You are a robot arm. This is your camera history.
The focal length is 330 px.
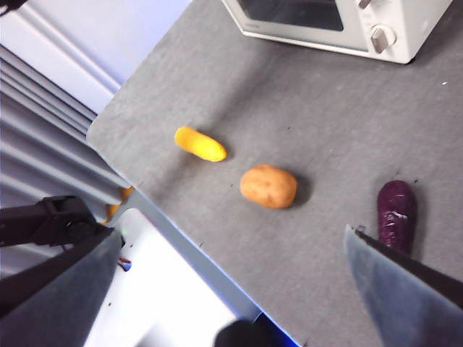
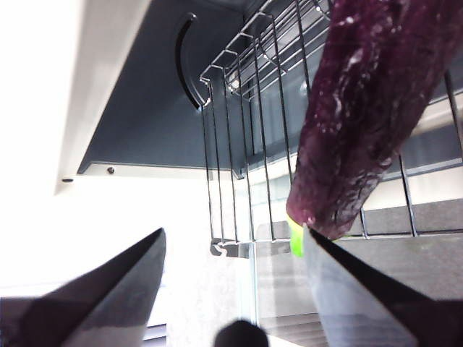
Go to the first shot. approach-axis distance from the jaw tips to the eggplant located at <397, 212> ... 22.1 cm
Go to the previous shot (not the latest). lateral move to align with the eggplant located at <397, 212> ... right by 18.6 cm
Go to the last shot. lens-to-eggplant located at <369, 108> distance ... 11.2 cm
